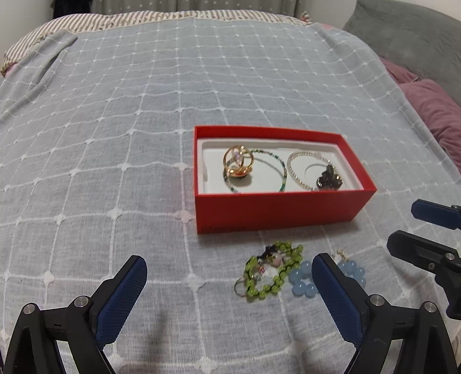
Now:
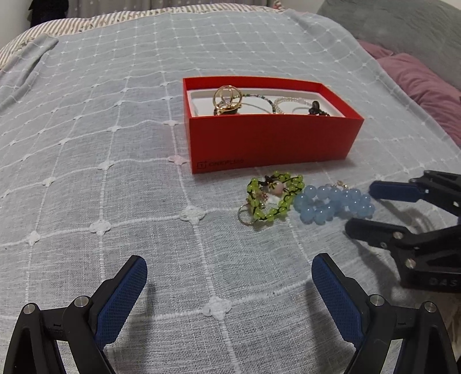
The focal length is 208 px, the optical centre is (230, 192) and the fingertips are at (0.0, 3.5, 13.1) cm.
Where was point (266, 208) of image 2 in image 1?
[261, 280]
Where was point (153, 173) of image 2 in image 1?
[159, 232]
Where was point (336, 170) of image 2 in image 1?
[339, 235]
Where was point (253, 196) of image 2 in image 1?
[250, 276]
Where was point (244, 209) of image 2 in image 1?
[241, 280]
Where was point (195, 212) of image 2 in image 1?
[196, 281]
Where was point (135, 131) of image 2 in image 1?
[145, 174]
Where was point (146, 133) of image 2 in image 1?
[155, 179]
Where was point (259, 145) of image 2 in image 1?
[264, 216]
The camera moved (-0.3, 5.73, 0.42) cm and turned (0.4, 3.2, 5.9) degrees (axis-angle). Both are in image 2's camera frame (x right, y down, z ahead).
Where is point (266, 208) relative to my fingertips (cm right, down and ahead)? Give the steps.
Match in image 1: (261, 280)
Lens distortion: too large to triangulate
Estimated depth ≈ 15.3 cm
Right of the camera = (x − centre x) × depth ÷ focal length = (266 − 230) × 15.3 ÷ 208 = 2.6 cm
Down from the camera = (y − centre y) × depth ÷ focal length = (208 − 192) × 15.3 ÷ 208 = 1.2 cm
From the fingertips = (right, down, depth) − fingertips = (2.6, 1.2, 15.3) − (0.0, 3.5, 13.1) = (2.6, -2.3, 2.2) cm
Is that point where the fingertips would close? no
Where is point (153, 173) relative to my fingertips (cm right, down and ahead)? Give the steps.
Match in image 1: (159, 232)
Lens distortion: small
Corrected for the turn = (159, 232) rotated by (-0.4, -3.2, -5.9) degrees = (150, 242)
Shift in y = 242 − 173 = 69 px
Pixels from centre = 242 − 192 = 50 px
Depth = (focal length × move down − pixels from centre × move ahead) ÷ shift = (208 × 5.73 − 50 × 0.42) ÷ 69 = (1191.84 − 21) ÷ 69 = 1170.84 ÷ 69 = 17.0 cm
Right of the camera ≈ -6.6 cm
Down from the camera ≈ -1.6 cm
From the fingertips = (right, down, depth) − fingertips = (-6.6, -1.6, 17.0) − (0.0, 3.5, 13.1) = (-6.6, -5.1, 3.9) cm
Is that point where the fingertips would close? no
